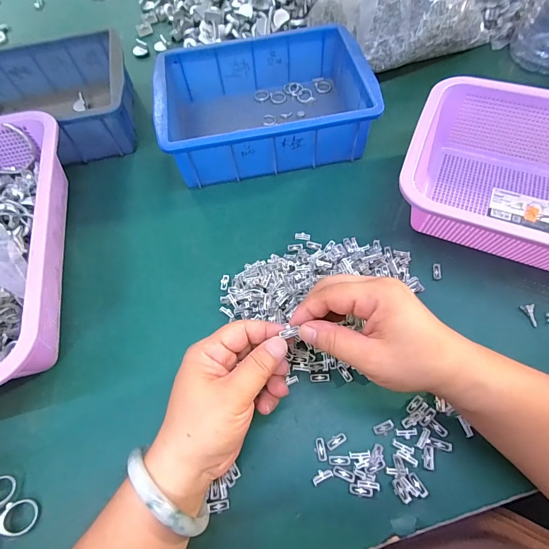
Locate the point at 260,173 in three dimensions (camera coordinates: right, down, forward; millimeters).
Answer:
(-16, -122, 411)

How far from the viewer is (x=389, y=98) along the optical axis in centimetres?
47.2

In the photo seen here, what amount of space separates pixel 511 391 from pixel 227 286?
24.4 cm

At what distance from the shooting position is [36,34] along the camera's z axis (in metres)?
0.594

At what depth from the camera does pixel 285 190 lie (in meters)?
0.403

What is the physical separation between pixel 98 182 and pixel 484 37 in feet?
1.882

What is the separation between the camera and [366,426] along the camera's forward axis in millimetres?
282

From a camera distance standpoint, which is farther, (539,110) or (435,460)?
(539,110)

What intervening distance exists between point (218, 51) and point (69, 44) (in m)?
0.213

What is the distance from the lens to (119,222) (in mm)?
402

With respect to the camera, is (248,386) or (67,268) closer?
(248,386)

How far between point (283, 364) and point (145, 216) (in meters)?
0.258

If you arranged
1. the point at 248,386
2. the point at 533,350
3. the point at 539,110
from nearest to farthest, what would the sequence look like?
1. the point at 248,386
2. the point at 533,350
3. the point at 539,110

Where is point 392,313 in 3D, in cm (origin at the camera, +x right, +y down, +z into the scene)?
(7.3, 2.4, 21.0)

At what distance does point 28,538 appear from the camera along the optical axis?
0.260m

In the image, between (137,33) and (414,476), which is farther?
(137,33)

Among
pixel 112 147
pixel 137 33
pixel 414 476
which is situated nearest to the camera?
pixel 414 476

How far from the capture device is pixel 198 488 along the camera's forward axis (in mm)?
217

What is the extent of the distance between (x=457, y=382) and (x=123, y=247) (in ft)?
1.134

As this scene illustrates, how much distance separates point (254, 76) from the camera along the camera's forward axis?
0.467 m

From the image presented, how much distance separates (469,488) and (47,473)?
335 mm

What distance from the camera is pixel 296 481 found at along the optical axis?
0.881 ft

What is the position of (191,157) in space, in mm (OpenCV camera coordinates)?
(-91, -128, 375)
